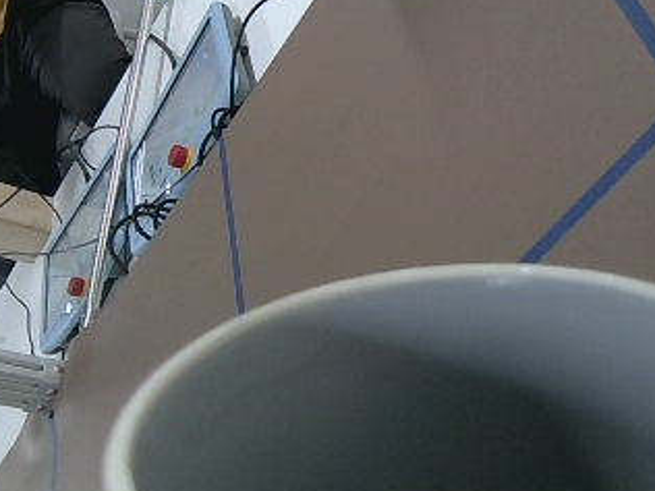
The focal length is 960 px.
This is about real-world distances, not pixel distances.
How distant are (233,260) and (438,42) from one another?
11.21 inches

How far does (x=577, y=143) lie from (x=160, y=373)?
1.301ft

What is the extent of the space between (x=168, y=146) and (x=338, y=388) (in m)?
1.17

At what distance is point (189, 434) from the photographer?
0.13 metres

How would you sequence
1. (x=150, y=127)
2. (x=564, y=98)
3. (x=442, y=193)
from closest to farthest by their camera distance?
(x=564, y=98) < (x=442, y=193) < (x=150, y=127)

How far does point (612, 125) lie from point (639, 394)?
14.11 inches

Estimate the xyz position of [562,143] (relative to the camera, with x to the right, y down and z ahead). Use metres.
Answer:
(0.125, -0.054, 0.500)

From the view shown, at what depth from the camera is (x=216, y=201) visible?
34.99 inches

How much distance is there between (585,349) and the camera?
0.459 ft

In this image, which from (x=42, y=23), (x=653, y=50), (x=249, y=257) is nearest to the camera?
(x=653, y=50)

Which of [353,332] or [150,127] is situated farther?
[150,127]

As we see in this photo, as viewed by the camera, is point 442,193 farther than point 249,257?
No

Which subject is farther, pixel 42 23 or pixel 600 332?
pixel 42 23

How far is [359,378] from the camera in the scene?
5.83 inches

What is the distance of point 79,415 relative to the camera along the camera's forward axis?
1048mm

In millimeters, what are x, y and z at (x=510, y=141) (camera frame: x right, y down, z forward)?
(105, -59, 539)

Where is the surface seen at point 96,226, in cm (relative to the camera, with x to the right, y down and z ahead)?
(-34.1, -2.9, 145.5)

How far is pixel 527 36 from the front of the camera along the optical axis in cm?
55.1

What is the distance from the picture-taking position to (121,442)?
122 mm

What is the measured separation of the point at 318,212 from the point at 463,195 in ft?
0.57

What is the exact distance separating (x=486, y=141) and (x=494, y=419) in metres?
0.42

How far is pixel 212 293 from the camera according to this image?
32.97 inches

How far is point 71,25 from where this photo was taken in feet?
6.21
